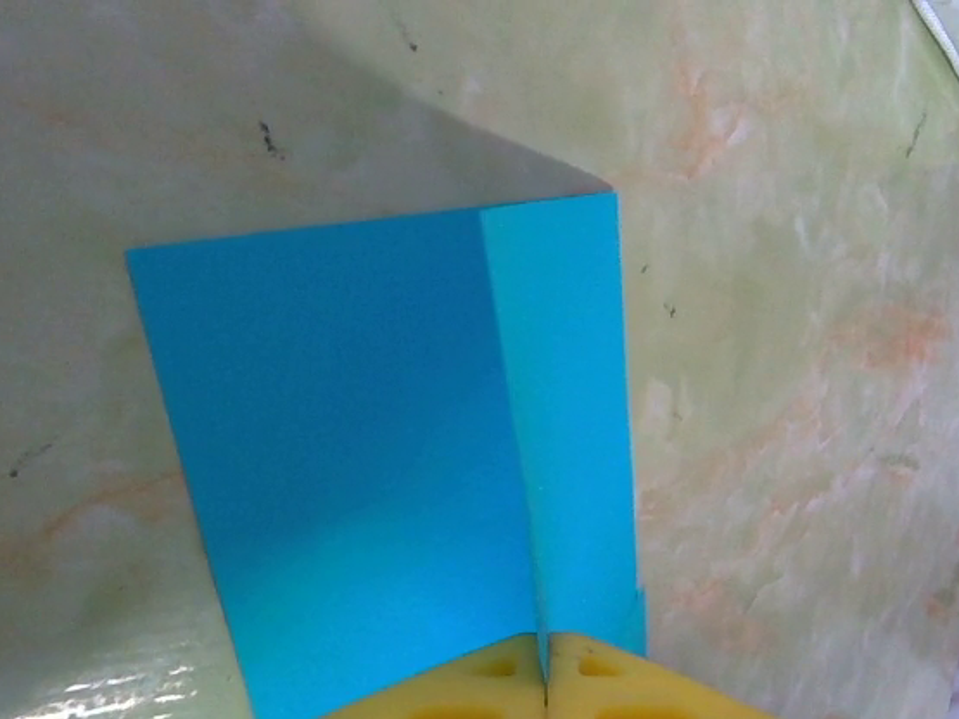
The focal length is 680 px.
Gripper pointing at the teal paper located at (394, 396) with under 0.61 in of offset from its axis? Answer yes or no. no
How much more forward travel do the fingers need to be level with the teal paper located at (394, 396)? 2.2 cm more.
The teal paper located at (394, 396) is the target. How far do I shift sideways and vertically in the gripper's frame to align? Go 2.3 cm to the left and 2.4 cm up.
